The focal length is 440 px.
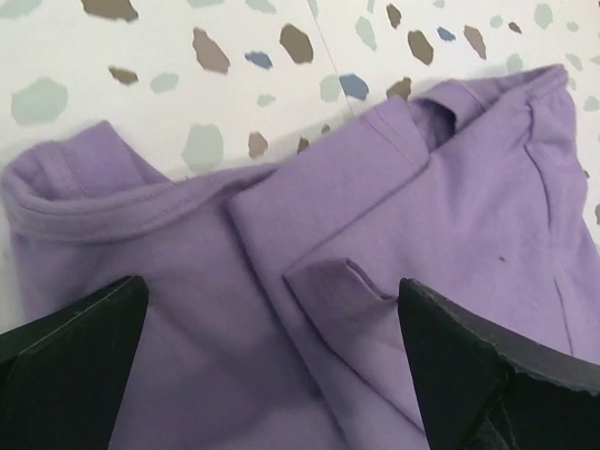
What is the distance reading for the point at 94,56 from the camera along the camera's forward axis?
0.513 ft

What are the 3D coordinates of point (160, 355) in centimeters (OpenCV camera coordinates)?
(-4.9, 4.6, 15.4)

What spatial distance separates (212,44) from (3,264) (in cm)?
11.2

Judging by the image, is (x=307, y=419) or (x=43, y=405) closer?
(x=43, y=405)

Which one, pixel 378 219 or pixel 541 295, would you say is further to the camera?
pixel 541 295

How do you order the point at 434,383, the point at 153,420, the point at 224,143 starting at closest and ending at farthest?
the point at 434,383
the point at 153,420
the point at 224,143

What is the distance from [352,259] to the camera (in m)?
0.174

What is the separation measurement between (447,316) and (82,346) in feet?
0.287

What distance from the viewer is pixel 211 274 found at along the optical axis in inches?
6.25

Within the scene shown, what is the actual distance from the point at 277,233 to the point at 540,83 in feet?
0.547

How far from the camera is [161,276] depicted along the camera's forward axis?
15.0 centimetres

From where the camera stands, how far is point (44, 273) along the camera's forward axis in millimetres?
134

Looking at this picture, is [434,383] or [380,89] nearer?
[434,383]

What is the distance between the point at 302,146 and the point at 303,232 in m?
0.041

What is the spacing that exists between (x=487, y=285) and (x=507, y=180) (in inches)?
2.09

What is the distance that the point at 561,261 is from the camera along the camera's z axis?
0.760 ft

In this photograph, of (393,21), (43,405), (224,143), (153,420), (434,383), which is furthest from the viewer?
(393,21)

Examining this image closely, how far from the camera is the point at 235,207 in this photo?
0.159 meters

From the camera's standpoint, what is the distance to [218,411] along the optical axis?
0.161 metres

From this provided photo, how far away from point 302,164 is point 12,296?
10.9cm

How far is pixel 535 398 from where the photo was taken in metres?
0.067

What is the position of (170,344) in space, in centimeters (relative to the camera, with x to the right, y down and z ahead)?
(-4.6, 4.2, 15.5)

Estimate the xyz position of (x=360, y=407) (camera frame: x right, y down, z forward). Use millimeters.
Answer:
(24, 73, 175)
